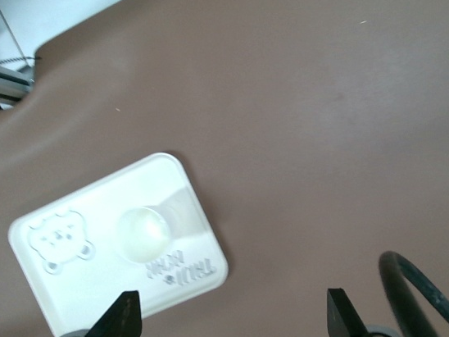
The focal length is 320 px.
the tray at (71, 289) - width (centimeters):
22.6
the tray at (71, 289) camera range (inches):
20.1
